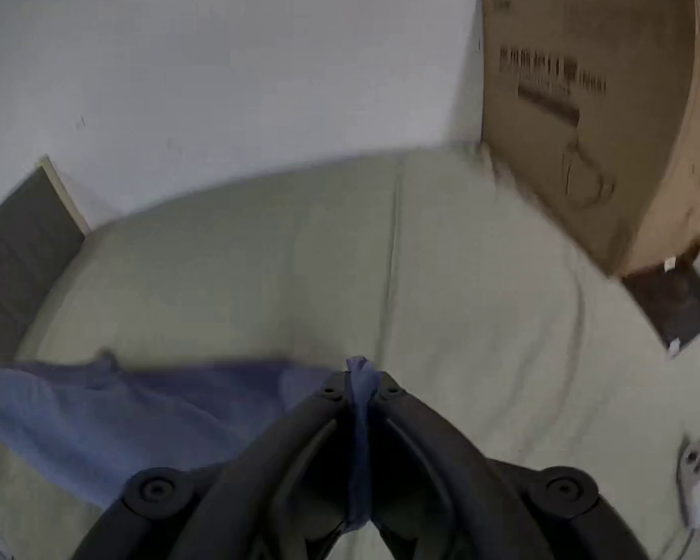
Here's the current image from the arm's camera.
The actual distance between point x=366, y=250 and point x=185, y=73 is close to 26.9 in.
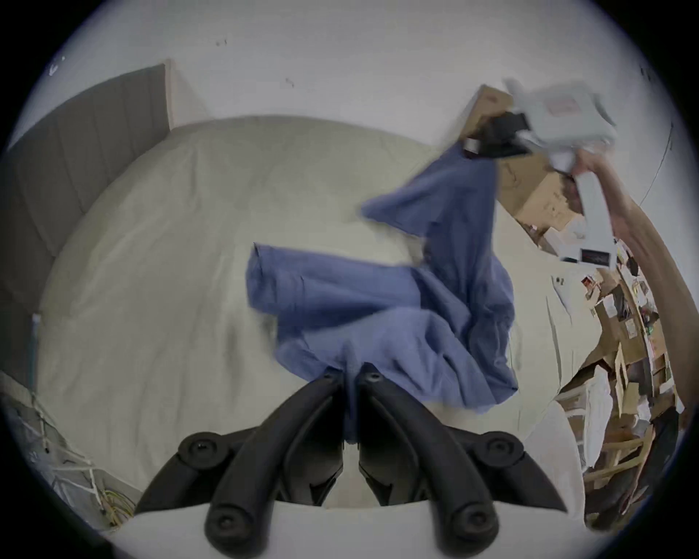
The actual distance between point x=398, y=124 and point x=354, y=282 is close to 39.5 in.
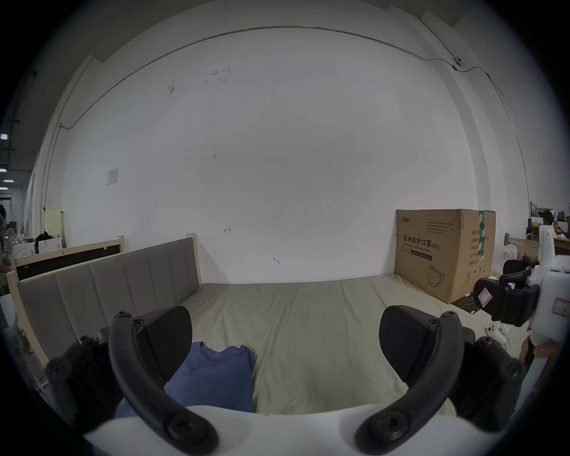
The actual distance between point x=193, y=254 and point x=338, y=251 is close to 40.0 in.
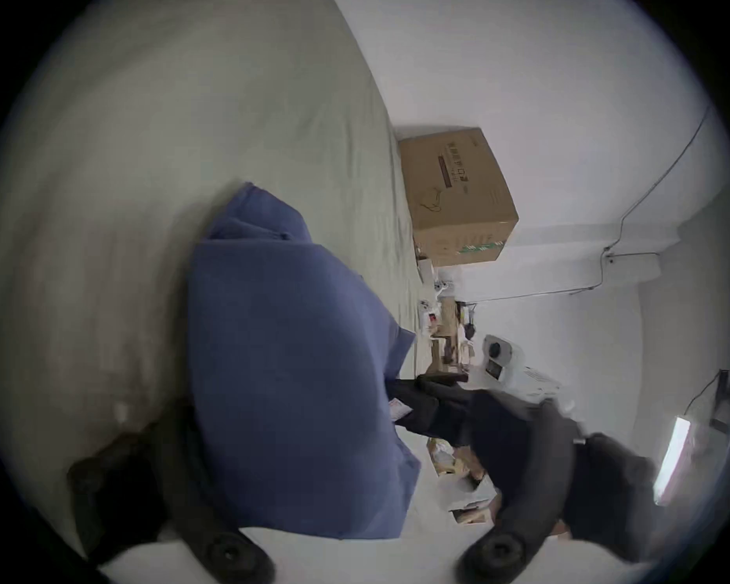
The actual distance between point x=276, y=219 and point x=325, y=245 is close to 2.7 in.
